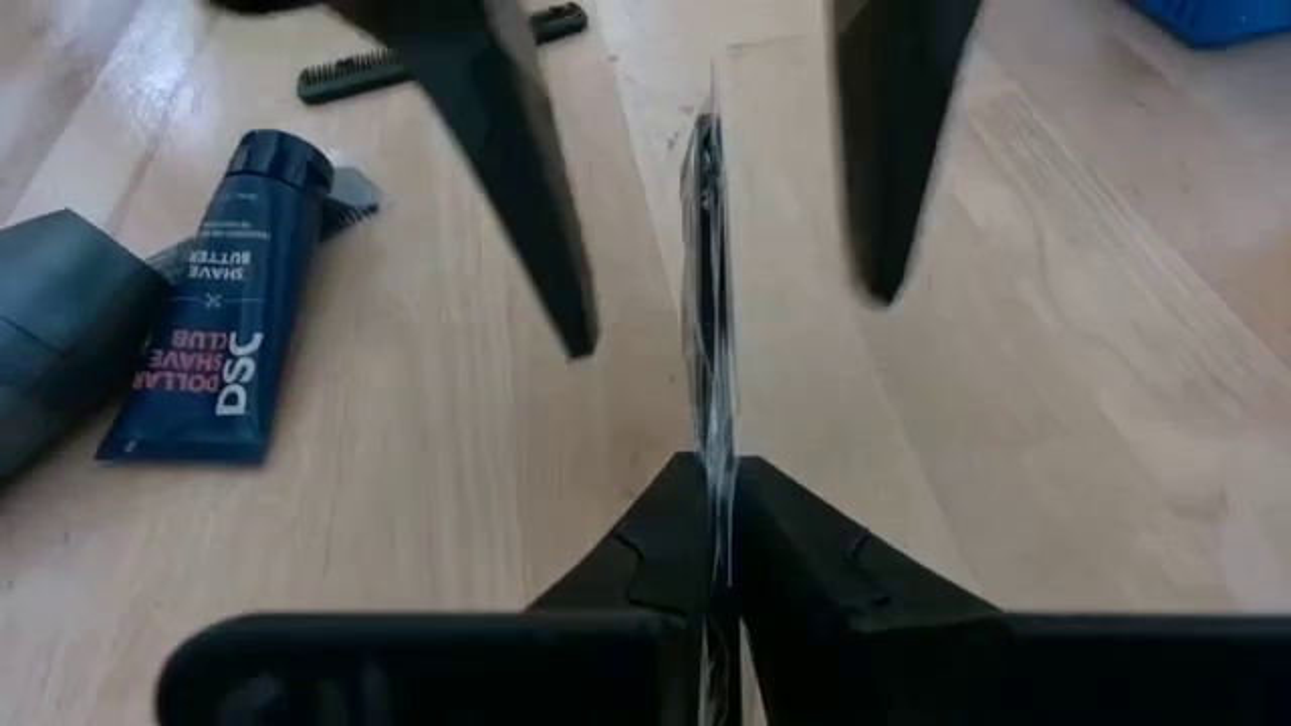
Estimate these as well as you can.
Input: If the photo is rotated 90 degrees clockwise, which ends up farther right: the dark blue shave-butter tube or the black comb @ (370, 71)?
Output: The black comb
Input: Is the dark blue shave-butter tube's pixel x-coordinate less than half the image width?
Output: Yes
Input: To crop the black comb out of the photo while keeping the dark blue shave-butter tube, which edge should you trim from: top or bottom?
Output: Top
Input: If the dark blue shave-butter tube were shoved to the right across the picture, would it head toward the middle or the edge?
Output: The middle
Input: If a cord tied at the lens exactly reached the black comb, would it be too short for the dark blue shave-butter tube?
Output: No
